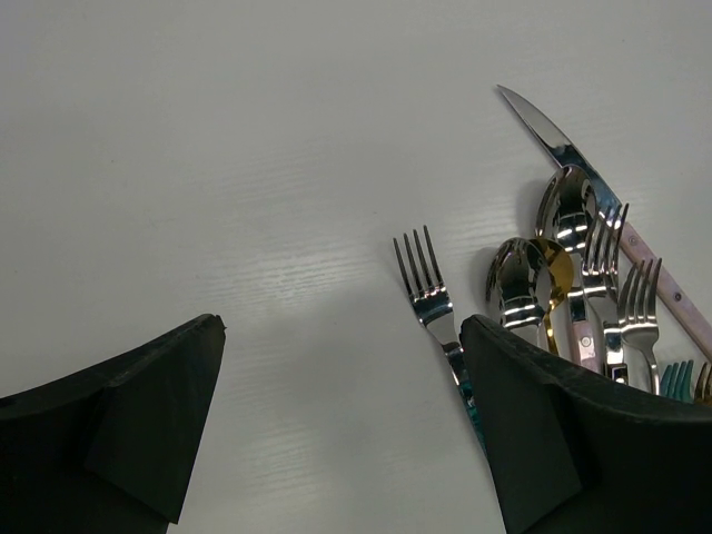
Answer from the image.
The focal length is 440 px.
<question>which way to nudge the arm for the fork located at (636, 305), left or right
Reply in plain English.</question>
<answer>To bring the tool in line with the fork located at (636, 305), nudge it right.</answer>
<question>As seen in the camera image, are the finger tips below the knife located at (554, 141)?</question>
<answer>Yes.</answer>
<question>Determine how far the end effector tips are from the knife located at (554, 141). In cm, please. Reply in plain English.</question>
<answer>From the fingertips, the distance to the knife located at (554, 141) comes to 21.2 cm.</answer>
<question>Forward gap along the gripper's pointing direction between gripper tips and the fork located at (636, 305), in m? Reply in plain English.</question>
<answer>The approach-axis offset between the TCP and the fork located at (636, 305) is 0.075 m.</answer>
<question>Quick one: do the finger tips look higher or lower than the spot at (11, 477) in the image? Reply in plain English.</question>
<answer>The finger tips are higher in the image.</answer>
